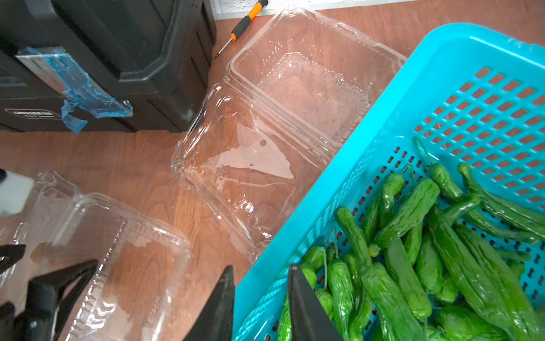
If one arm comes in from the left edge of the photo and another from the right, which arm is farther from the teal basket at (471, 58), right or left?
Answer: Left.
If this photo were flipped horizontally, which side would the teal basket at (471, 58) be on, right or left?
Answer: Left.
